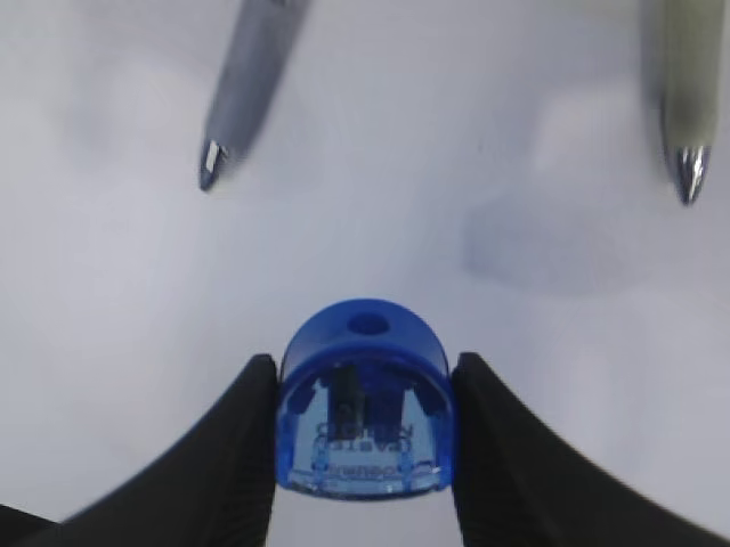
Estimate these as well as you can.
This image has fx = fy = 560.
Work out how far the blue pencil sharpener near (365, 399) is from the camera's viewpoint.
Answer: 4.1 in
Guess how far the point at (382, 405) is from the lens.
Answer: 4.1 in
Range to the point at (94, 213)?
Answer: 6.9 in
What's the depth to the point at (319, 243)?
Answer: 6.8 in
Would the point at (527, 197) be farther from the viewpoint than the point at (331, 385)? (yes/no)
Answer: yes
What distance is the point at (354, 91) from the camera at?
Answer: 5.9 in
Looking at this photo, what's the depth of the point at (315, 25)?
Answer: 5.6 in
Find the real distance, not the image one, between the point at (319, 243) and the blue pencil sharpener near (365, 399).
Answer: 3.0 in
